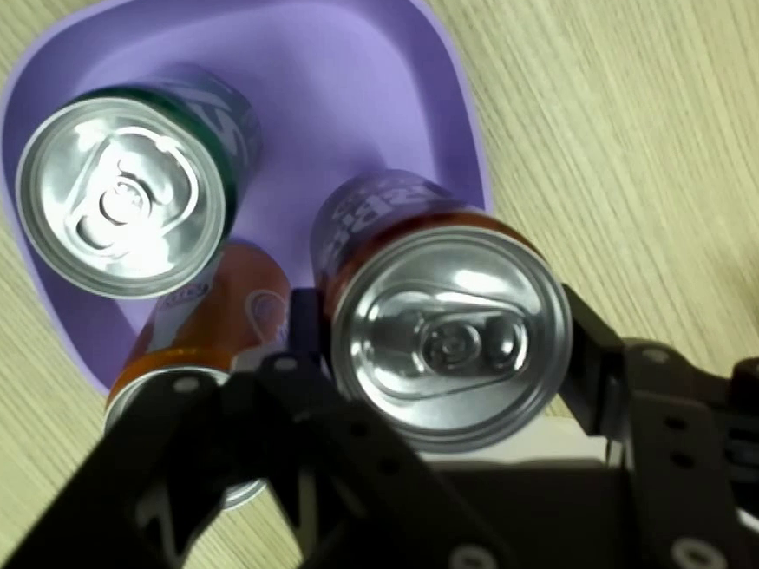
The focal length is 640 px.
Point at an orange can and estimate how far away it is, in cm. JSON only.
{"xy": [218, 316], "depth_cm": 20.6}
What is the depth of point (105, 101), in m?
0.15
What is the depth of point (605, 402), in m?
0.13
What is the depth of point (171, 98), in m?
0.17
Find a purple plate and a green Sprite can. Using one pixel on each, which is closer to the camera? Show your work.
Purple plate: at (298, 23), depth ≈ 25.1 cm
Green Sprite can: at (140, 155), depth ≈ 15.7 cm
Comparison: 15.7 < 25.1
Closer: green Sprite can
